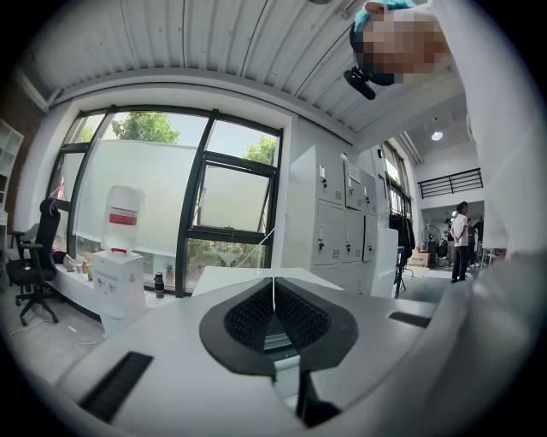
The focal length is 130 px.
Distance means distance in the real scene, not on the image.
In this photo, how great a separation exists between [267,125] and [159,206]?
1733mm

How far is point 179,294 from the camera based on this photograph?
1028 millimetres

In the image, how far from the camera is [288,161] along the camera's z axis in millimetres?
1370

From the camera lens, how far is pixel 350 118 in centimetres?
157.6

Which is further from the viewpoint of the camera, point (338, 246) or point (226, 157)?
point (226, 157)

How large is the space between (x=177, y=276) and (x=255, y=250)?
0.894m

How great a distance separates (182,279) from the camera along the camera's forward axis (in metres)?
1.064

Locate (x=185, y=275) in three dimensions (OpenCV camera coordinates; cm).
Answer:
(-93.6, 63.4, 117.2)

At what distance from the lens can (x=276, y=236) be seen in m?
1.393

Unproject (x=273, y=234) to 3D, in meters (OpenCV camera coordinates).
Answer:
(0.014, 0.201, 1.460)

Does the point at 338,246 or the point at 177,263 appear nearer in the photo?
the point at 338,246

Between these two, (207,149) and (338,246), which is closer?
(338,246)

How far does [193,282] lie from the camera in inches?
47.67

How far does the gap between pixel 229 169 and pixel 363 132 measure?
228.6 cm

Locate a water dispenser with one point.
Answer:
(120, 257)

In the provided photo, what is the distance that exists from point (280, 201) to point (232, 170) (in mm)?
713

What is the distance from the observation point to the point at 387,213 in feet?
7.120

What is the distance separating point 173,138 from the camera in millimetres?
1195
